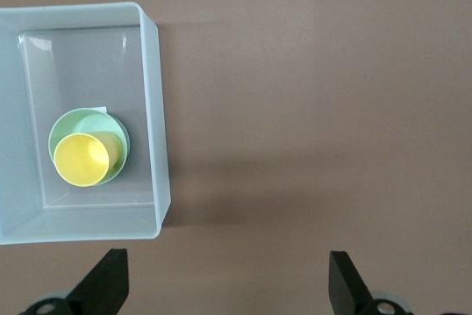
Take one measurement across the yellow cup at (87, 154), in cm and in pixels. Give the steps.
Real span ≈ 7.7 cm
Edges: (86, 133), (89, 185)
Span in pixels = √((89 − 86)² + (185 − 133)²) = 52 px
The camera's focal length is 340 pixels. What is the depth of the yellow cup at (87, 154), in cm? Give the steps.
Distance = focal length × real span / span in pixels = 340 × 7.7 / 52 = 50.3 cm
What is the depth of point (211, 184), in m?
0.57
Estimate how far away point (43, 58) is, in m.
0.54
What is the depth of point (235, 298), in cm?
60.4
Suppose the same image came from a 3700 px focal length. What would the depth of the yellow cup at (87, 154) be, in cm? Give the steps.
Distance = focal length × real span / span in pixels = 3700 × 7.7 / 52 = 547.9 cm
